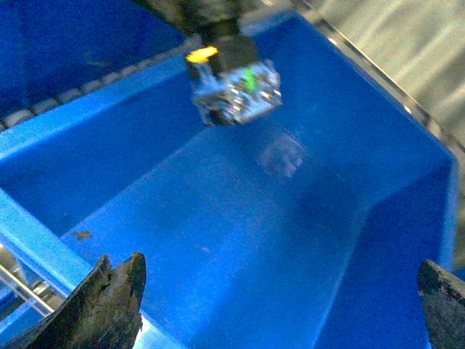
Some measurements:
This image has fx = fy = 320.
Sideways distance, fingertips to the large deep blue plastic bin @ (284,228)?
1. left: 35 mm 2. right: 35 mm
2. right: 35 mm
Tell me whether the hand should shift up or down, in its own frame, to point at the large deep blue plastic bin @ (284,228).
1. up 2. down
2. down
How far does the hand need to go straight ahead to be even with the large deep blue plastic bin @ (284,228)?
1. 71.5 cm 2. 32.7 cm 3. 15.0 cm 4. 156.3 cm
2. 32.7 cm
